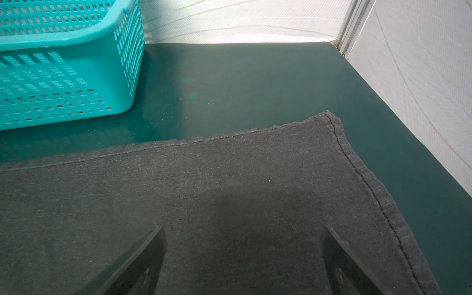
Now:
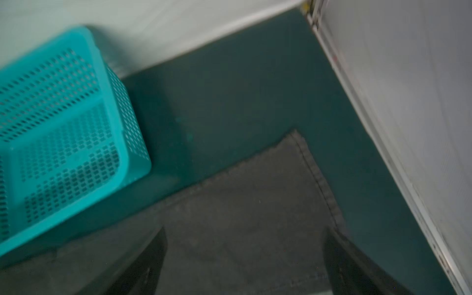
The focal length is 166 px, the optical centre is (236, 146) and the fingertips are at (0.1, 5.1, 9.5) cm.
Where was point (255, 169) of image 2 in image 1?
[270, 139]
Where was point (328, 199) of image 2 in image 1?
[380, 198]
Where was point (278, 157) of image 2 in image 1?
[303, 133]
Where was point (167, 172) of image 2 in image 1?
[146, 121]
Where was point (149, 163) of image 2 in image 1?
[130, 102]
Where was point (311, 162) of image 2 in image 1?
[349, 149]
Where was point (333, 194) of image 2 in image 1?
[388, 194]
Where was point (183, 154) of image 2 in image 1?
[177, 107]
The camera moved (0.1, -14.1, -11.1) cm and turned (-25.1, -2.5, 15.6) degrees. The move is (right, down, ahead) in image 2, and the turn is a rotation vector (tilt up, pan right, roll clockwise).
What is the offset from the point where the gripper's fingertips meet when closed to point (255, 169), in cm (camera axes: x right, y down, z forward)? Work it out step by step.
Same point in image 1: (270, 139)
Lens distortion: small
Without the rotation = (270, 139) rotated by (25.1, 2.5, -15.6) degrees = (268, 48)
Shift in y = 48 - 169 = -121 px
Pixels from centre = 48 - 146 = -98 px
Depth = (focal length * move down - pixels from centre * move ahead) / shift = (166 * (-14.1) - (-98) * (-11.1)) / (-121) = (-2340.6 - 1087.8) / (-121) = -3428.4 / (-121) = 28.3 cm
Right of the camera = (x - centre x) * depth / focal length = (255 - 236) * 28.3 / 166 = 3.2 cm
Down from the camera = (y - centre y) * depth / focal length = (169 - 146) * 28.3 / 166 = 3.9 cm
Offset = (right, down, depth) - fingertips = (3.2, 3.9, 28.3) - (0.1, 5.1, 9.5) = (3.1, -1.2, 18.8) cm
Between the fingers? no
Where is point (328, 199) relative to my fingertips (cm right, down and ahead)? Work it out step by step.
Same point in image 1: (380, 198)
Lens distortion: small
Without the rotation = (380, 198) rotated by (25.1, 2.5, -15.6) degrees = (394, 81)
Shift in y = 81 - 199 = -118 px
Pixels from centre = 81 - 146 = -65 px
Depth = (focal length * move down - pixels from centre * move ahead) / shift = (166 * (-14.1) - (-65) * (-11.1)) / (-118) = (-2340.6 - 721.5) / (-118) = -3062.1 / (-118) = 25.9 cm
Right of the camera ≈ 14.3 cm
Down from the camera ≈ 7.8 cm
Offset = (right, down, depth) - fingertips = (14.3, 7.8, 25.9) - (0.1, 5.1, 9.5) = (14.2, 2.7, 16.4) cm
Between the fingers? no
